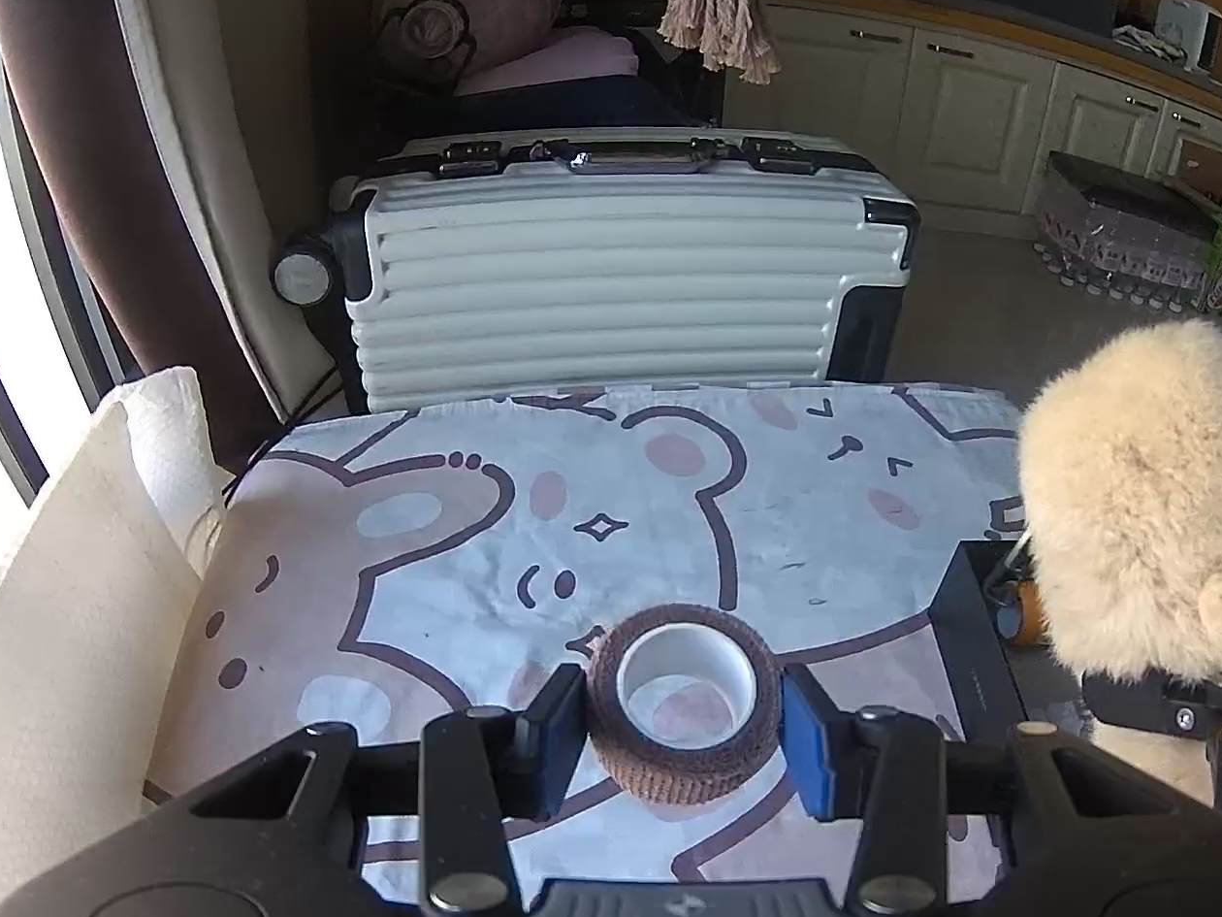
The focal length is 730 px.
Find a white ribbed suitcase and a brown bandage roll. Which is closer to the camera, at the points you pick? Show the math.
White ribbed suitcase: pixel (493, 262), depth ≈ 51.8 cm
Brown bandage roll: pixel (644, 766), depth ≈ 13.1 cm
Compare the depths: 13.1 < 51.8
Answer: brown bandage roll
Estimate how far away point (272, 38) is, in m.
0.482
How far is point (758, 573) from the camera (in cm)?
48.6
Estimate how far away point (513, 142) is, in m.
0.587
